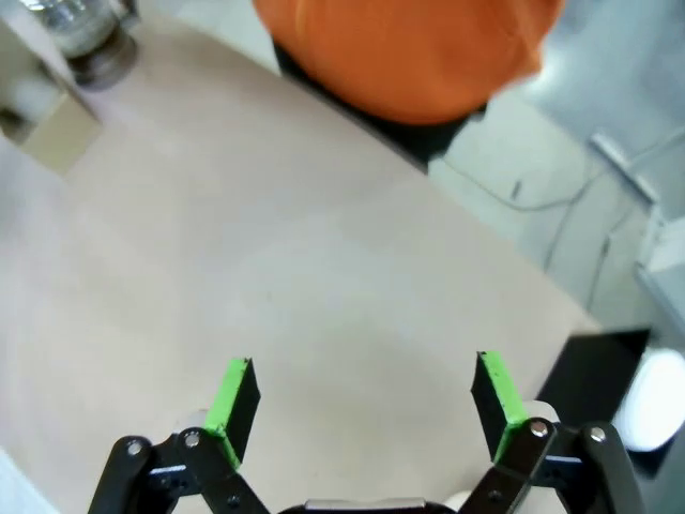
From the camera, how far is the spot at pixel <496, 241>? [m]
The camera is 0.422 metres from the spot at pixel <496, 241>.
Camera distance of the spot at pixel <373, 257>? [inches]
Depth: 16.1 inches.
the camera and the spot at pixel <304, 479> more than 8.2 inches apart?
Yes.
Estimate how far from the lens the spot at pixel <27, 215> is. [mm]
Around 383 millimetres.
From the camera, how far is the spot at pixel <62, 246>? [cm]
About 38.2 centimetres from the camera.
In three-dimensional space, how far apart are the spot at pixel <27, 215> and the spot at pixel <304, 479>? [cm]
Roughly 46.8 centimetres in a straight line.
